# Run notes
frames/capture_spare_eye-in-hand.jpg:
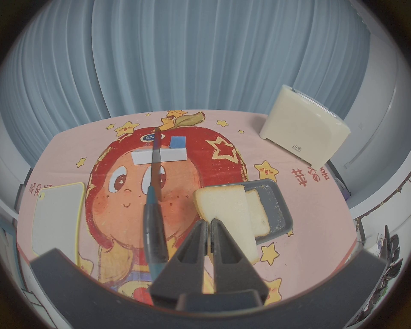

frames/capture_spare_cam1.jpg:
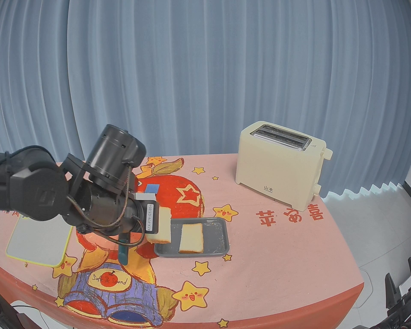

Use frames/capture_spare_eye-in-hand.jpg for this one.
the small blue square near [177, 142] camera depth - 27.2 centimeters
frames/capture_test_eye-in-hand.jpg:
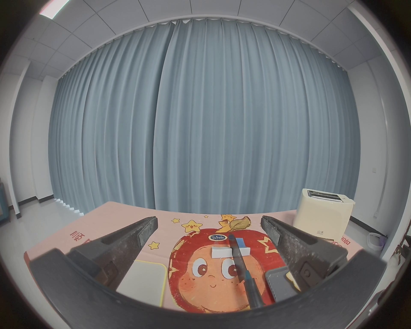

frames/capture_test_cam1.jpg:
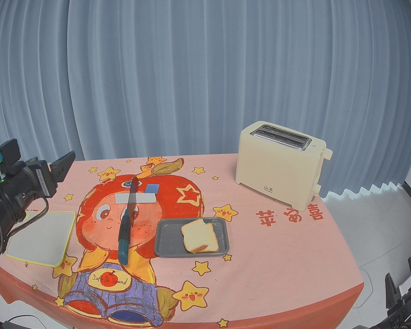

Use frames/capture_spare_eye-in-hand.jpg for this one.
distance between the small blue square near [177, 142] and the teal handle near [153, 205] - 18.9 centimeters
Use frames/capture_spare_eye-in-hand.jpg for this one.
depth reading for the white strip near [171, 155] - 22.5 centimeters
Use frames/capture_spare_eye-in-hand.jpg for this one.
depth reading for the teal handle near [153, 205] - 11.3 centimeters
